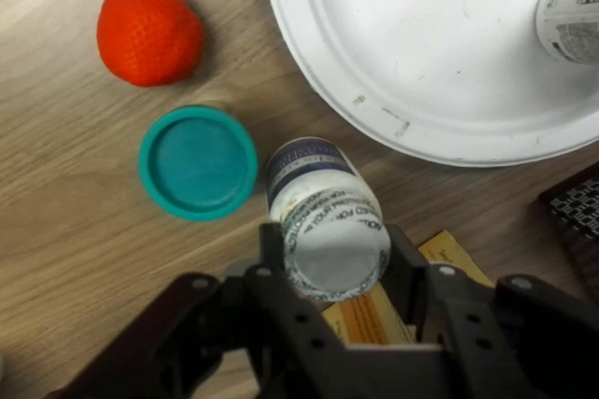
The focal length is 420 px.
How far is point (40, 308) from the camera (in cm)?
28.0
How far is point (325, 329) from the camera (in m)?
0.09
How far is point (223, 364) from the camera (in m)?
0.29
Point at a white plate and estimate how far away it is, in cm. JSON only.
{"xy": [422, 58], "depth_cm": 21.0}
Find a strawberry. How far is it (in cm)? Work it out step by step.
Pixel: (150, 29)
Opposite edges: (96, 34), (202, 34)
Size in the image = 202 - 96 = 106 px
Real size ~ 4.4 cm
Depth = focal length * real size / size in the image = 420 * 4.4 / 106 = 17.4 cm
